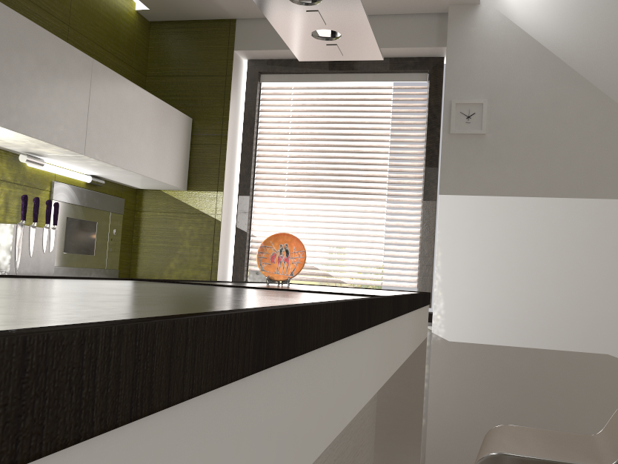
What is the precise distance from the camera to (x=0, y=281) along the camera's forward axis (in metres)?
0.98

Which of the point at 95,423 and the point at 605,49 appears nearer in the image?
the point at 95,423

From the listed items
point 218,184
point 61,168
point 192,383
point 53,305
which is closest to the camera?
point 192,383

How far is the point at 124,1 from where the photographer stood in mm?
3764

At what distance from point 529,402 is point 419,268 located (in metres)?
0.91

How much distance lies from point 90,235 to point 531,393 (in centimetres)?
242

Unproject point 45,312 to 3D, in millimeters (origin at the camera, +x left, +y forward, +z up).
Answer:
(176, 441, -54)

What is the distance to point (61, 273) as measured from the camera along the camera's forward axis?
3.28 m

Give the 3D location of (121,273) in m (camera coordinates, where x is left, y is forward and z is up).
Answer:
(1.09, 3.87, -0.25)

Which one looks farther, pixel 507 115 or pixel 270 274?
pixel 507 115

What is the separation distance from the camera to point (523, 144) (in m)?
3.36

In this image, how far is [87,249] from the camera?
3.50 metres

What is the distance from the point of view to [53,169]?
3150 mm

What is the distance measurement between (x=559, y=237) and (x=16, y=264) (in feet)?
8.32

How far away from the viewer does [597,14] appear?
10.9 feet

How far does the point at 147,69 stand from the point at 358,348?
335 cm

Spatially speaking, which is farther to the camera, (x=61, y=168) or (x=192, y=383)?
(x=61, y=168)

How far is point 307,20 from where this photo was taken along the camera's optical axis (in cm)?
211

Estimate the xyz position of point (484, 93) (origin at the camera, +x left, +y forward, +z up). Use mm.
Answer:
(-920, 3435, 725)

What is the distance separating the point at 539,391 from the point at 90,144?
2437mm

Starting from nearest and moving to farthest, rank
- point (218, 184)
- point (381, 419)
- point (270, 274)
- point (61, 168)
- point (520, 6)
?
point (270, 274), point (381, 419), point (61, 168), point (520, 6), point (218, 184)

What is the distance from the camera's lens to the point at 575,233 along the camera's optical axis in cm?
327

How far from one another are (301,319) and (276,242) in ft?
5.64
